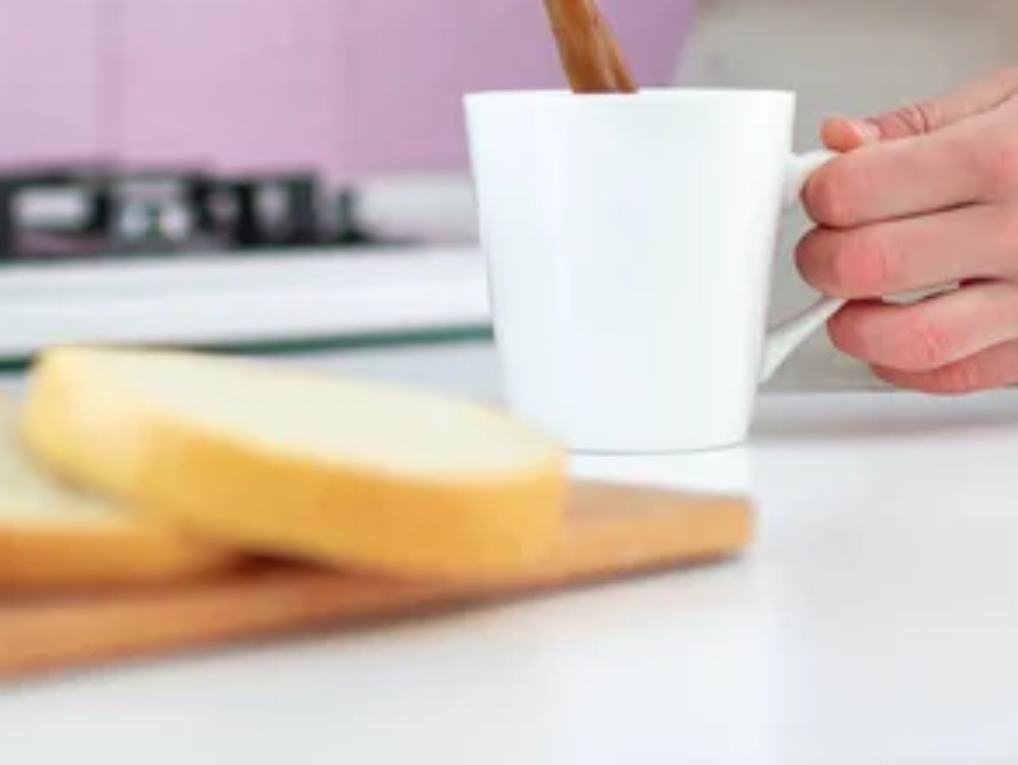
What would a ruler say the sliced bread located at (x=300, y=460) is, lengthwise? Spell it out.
twelve centimetres
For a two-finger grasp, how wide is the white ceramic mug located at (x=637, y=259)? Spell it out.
ten centimetres
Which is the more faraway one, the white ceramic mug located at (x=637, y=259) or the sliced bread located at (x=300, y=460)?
the white ceramic mug
